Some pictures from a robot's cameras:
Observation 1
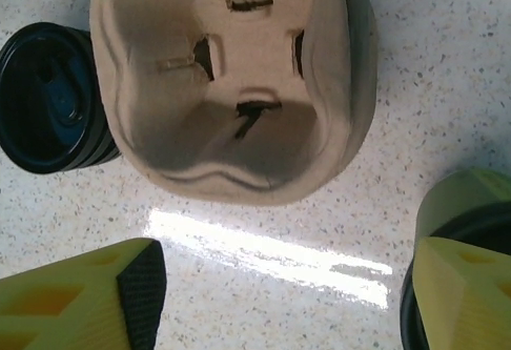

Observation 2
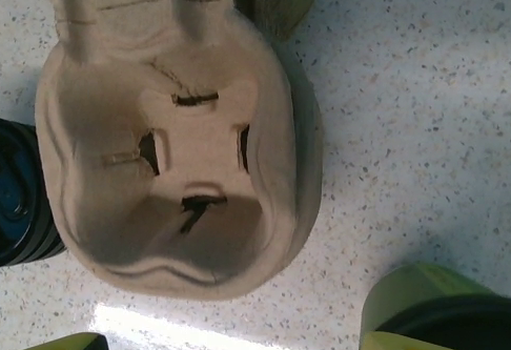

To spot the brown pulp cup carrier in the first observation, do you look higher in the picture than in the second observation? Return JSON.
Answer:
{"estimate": "yes"}
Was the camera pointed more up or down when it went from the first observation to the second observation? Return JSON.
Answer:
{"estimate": "up"}
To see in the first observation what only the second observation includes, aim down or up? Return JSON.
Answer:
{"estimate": "up"}
